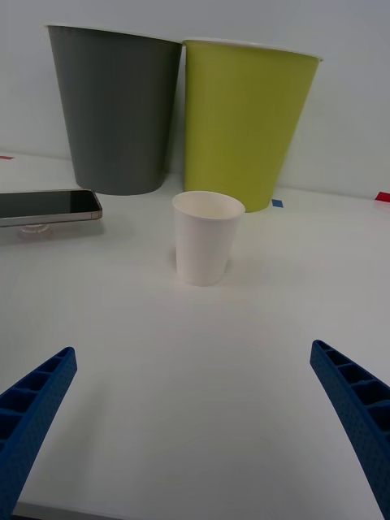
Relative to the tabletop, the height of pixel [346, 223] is 0.00 metres.
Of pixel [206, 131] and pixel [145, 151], pixel [145, 151] is lower.
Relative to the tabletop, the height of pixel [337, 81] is 0.20 metres.
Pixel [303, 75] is 0.20 metres above the tabletop.
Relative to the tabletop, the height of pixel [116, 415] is 0.00 metres.
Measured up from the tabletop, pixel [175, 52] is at 0.21 metres.
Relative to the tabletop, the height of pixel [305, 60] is 0.22 metres.
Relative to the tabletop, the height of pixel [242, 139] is 0.12 metres.
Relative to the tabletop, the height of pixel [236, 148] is 0.10 metres.
